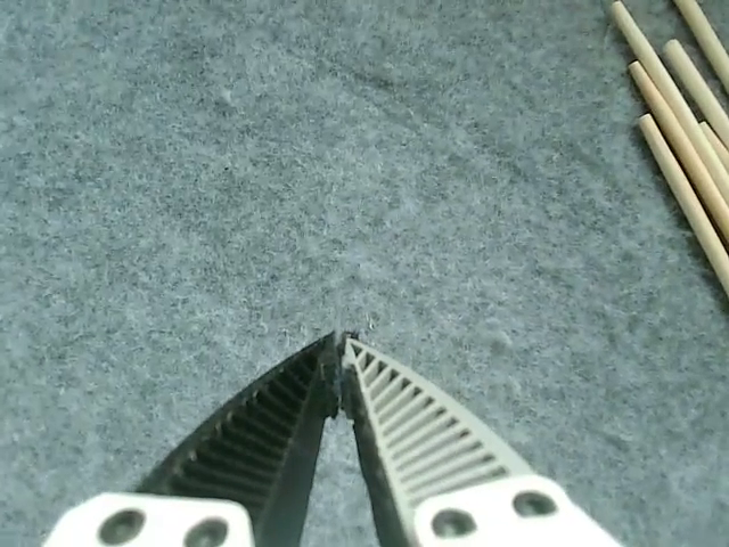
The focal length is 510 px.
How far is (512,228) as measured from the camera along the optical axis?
0.598 feet

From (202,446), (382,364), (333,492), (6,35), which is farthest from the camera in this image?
(6,35)

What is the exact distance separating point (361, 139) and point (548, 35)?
81mm

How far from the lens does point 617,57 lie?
193 millimetres

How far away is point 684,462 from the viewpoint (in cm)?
17.2

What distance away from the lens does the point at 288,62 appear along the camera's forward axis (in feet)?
0.628

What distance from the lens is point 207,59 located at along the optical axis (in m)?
0.191

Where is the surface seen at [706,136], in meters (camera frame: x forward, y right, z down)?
(0.186, 0.123, -0.050)

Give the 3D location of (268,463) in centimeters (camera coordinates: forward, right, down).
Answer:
(8.7, -1.6, 3.2)

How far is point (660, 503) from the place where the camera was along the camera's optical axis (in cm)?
17.0

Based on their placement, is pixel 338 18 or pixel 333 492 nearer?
pixel 333 492

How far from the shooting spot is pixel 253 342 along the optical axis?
0.579 ft

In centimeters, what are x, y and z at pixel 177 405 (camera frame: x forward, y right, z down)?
(17.4, -6.3, 4.4)

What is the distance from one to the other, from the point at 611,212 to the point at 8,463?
224mm

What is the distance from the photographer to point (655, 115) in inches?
7.39

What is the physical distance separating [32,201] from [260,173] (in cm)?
8.1

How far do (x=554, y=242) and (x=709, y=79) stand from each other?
0.288 ft

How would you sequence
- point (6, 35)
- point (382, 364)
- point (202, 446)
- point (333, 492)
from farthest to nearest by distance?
point (6, 35) → point (333, 492) → point (382, 364) → point (202, 446)

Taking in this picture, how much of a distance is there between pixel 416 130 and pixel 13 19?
15.9 cm

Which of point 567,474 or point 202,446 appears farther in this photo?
point 567,474

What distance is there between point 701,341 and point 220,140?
0.182 m

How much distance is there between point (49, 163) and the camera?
0.186m
